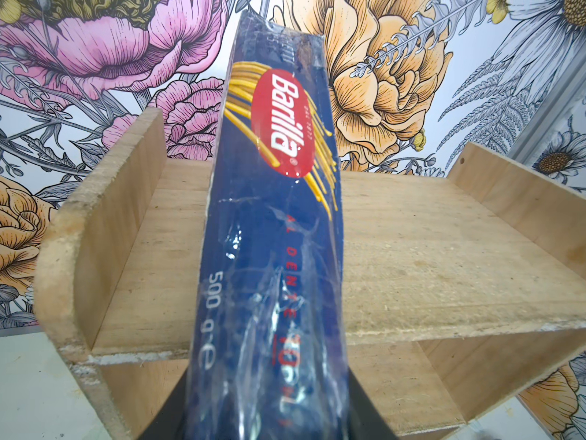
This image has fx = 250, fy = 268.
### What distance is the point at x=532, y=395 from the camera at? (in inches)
25.9 inches, roughly.

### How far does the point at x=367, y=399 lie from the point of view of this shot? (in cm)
Somewhere near 6.6 centimeters.

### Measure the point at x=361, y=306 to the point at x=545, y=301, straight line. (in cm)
Roughly 15.2 centimeters.

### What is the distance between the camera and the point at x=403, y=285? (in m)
Estimated at 0.191 meters.

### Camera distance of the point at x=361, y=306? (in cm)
That's 16.8 centimeters.

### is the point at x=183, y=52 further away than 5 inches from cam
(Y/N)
Y

